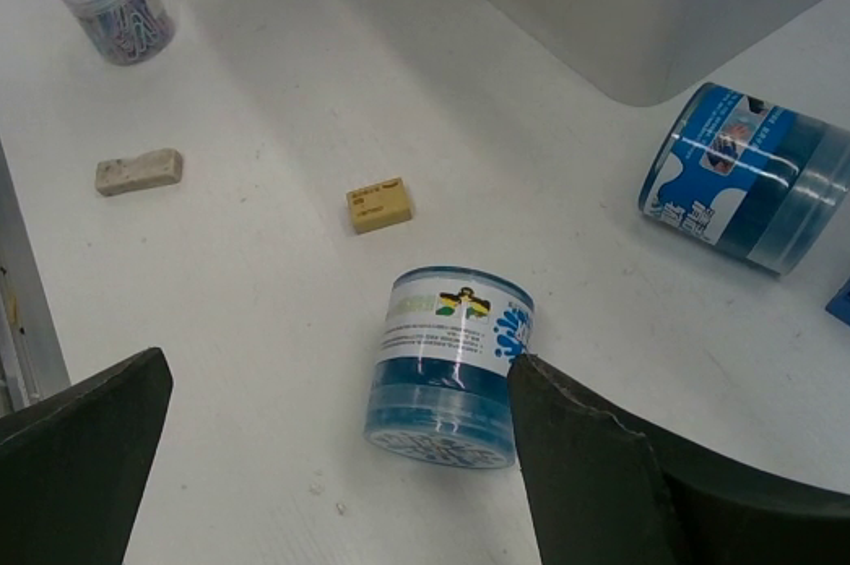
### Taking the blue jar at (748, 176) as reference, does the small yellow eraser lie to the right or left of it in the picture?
left

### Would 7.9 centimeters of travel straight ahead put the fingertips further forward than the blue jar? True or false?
False.

